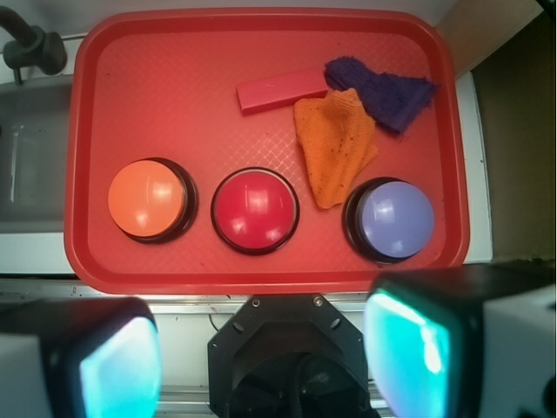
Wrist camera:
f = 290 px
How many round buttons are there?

Three buttons.

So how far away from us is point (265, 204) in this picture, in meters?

0.265 metres

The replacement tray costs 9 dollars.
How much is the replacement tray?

The replacement tray costs 9 dollars.

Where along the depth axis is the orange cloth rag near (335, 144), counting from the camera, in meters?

0.256 metres

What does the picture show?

A red tray holds orange, red and purple round buttons, a pinkish-red block, and an orange and a purple cloth, with a gripper at the bottom edge.

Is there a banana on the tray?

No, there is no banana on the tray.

